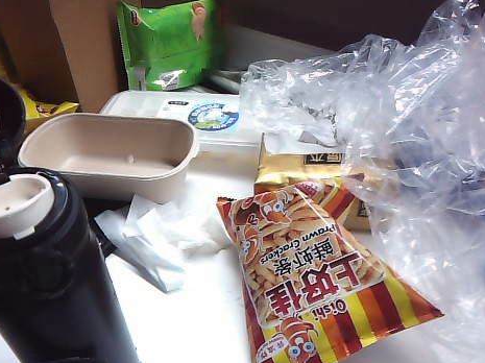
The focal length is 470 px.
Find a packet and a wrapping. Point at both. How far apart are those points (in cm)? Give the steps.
Packet: at (321, 298), depth: about 35.9 cm
Wrapping: at (456, 105), depth: about 33.0 cm
Offset in the image plane: about 16.2 cm
Depth offset = 35.9 - 33.0 = 2.9 cm
Total distance = sqrt(offset in the image plane^2 + depth offset^2) = sqrt(16.2^2 + 2.9^2) = 16.5 cm
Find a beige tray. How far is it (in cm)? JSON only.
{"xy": [115, 158], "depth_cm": 57.2}
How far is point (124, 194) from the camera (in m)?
0.495
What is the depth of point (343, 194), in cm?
41.6
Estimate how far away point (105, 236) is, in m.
0.479
